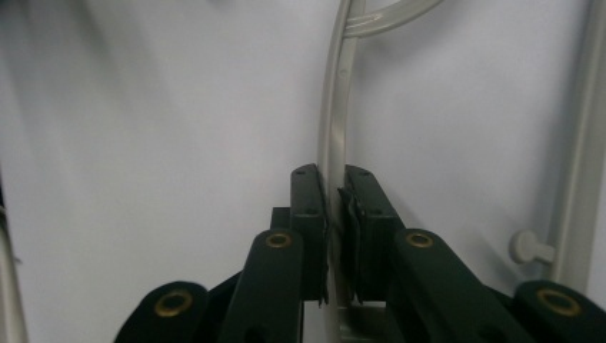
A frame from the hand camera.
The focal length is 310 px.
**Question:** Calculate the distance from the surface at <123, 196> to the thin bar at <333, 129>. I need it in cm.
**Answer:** 9.5 cm

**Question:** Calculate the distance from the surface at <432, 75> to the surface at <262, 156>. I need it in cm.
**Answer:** 7.7 cm

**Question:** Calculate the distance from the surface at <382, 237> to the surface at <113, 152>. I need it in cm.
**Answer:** 12.5 cm

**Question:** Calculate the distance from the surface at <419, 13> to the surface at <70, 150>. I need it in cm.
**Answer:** 16.8 cm

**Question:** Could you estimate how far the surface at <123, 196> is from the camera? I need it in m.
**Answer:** 0.132 m

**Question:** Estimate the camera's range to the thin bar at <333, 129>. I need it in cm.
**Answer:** 9.9 cm

